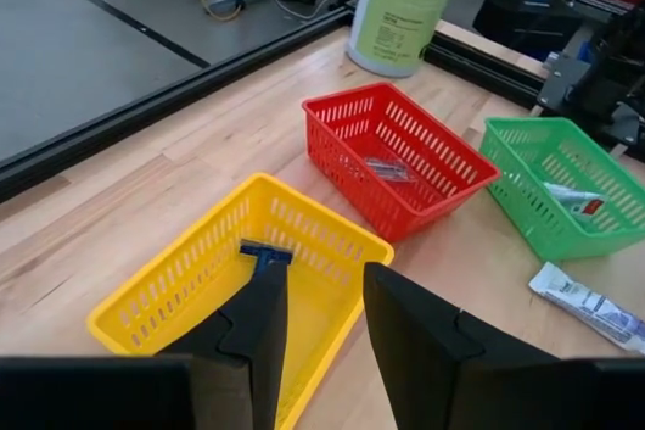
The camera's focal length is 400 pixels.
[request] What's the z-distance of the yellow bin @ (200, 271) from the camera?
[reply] 0.267 m, roughly.
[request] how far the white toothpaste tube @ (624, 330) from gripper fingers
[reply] 0.313 m, roughly.
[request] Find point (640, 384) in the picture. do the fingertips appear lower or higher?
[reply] The fingertips are higher in the picture.
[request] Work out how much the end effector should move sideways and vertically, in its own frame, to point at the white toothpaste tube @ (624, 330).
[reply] Move 0.242 m to the right and 0.128 m down.
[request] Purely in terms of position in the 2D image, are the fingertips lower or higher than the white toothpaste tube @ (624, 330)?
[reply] In the 2D image, the fingertips appear higher than the white toothpaste tube @ (624, 330).
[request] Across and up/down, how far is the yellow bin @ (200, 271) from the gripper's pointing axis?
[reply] In the end effector's frame, pointing the fingers straight at the yellow bin @ (200, 271) calls for a shift of 0.073 m to the left and 0.072 m down.
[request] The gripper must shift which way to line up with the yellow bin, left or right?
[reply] Left, no doubt.
